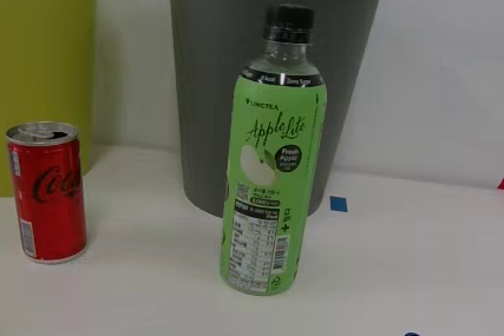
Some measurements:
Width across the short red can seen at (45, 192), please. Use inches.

2.0 in.

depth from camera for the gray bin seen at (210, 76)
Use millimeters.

402 mm.

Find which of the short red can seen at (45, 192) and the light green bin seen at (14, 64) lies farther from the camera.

The light green bin.

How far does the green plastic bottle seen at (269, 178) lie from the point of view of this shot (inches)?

12.3 in.

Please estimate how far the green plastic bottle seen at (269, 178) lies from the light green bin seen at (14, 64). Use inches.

10.6 in.

